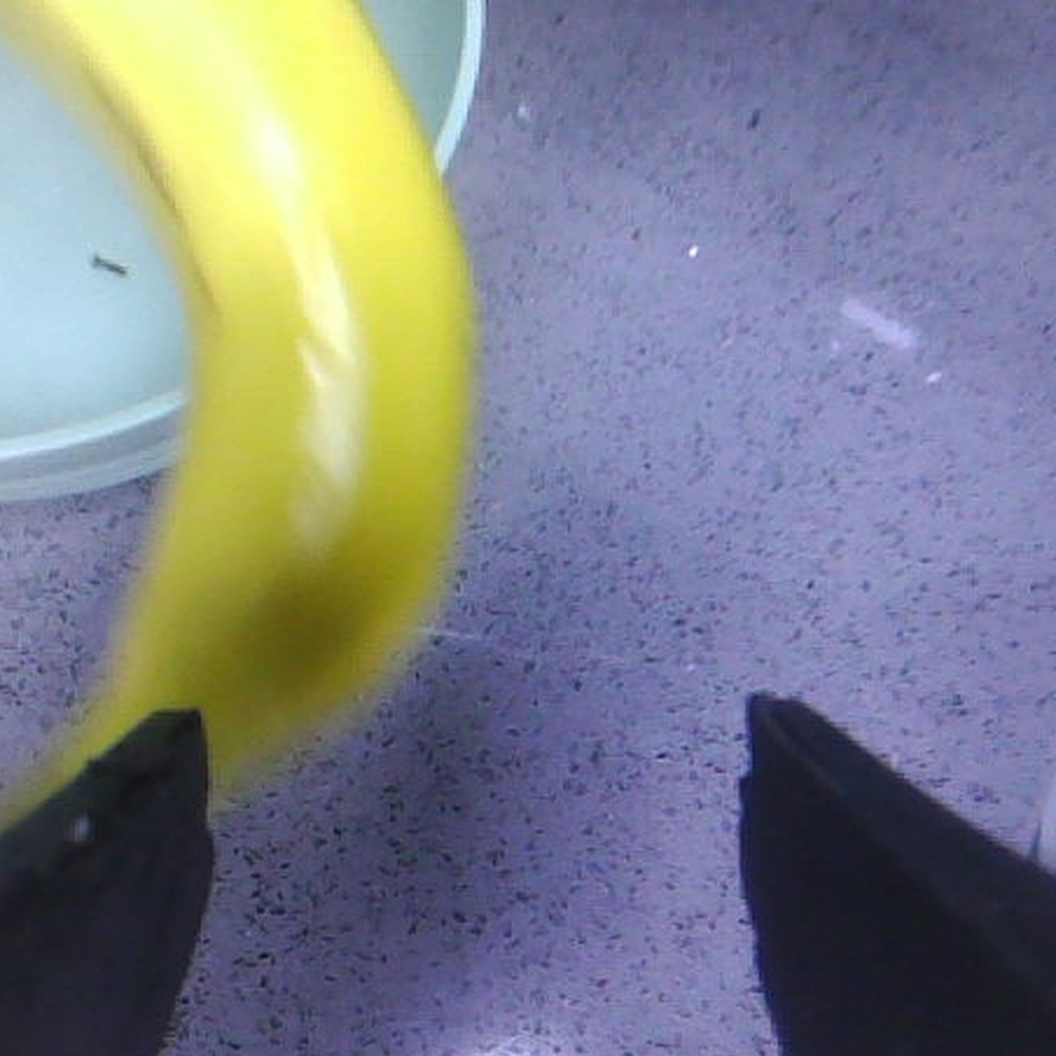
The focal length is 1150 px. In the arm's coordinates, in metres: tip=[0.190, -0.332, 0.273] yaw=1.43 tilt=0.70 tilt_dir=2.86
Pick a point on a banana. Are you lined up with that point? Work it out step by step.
Banana: pixel (258, 122)
Where the gripper would land if it went straight down: (372, 882)
Error right in the image ≈ -0.028 m
Error up in the image ≈ 0.081 m
Image right, in the arm's axes = (cos(yaw), sin(yaw)) = (cos(1.43), sin(1.43)) = (0.140, 0.990)
Image up, in the arm's axes = (-sin(yaw), cos(yaw)) = (-0.990, 0.140)
Move = error right · image right + error up · image up = -0.028 · (0.140, 0.990) + 0.081 · (-0.990, 0.140) = (-0.084, -0.016) m
Goal = tip + move = (0.190, -0.332) + (-0.084, -0.016) = (0.106, -0.348) m
Distance to move = √((-0.084)² + (-0.016)²) = 0.086 m
Lined up (within 0.02 m)? 0.086 ≥ 0.02, so no
